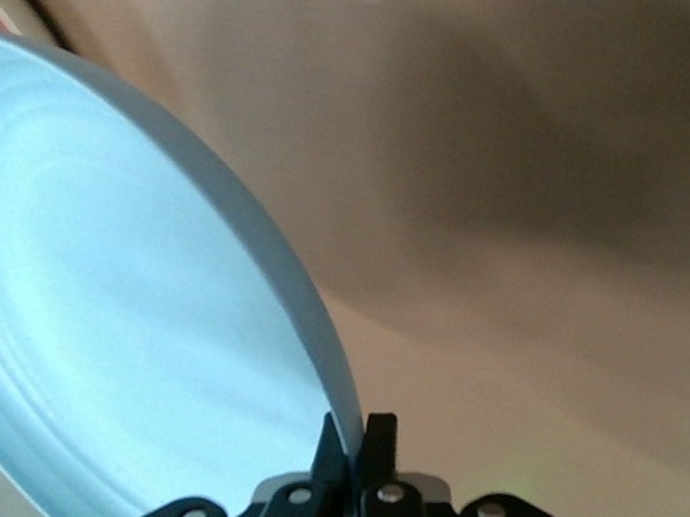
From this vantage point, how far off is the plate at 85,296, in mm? Approximately 199mm
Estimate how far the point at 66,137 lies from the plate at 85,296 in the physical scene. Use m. Approximately 0.061m
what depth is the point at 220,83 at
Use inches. Approximately 12.0in
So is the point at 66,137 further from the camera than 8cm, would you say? Yes
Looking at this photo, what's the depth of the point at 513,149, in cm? Approximately 20.5cm
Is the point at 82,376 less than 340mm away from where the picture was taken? Yes
